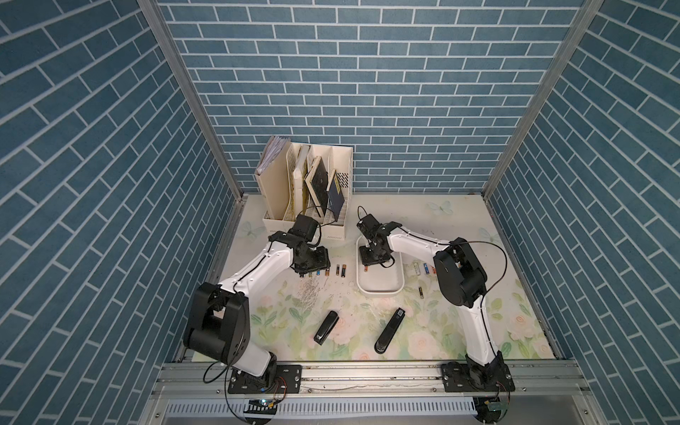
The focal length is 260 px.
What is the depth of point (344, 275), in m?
0.96
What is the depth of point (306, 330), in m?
0.84
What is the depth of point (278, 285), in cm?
94.1
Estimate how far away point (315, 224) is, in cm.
74.5
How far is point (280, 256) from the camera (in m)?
0.58
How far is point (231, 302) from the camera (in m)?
0.44
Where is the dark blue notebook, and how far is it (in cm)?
(336, 201), 111.8 cm
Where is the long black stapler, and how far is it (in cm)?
(385, 337), 78.8 cm
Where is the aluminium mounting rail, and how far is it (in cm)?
(343, 381), 76.5 cm
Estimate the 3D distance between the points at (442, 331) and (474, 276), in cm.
35.9
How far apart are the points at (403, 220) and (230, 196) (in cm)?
80.4
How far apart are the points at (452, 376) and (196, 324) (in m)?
0.69
